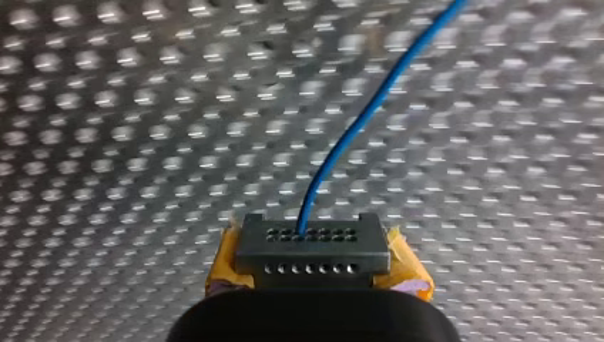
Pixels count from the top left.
### Please report the distance between the lens and pixel (346, 83). Give it in millimetres. Just the number.
199

### Please report the distance between the lens and pixel (416, 185). Give it in millimetres. Just the number.
235

### Please report the distance between the lens and pixel (133, 247). Give it in millimetres. Just the number.
281

### Please report the distance between the lens and pixel (248, 301). Give it in millimetres. Just the number.
80

### Please report the distance between the lens and pixel (131, 190). Give it in millimetres. Just the number.
248

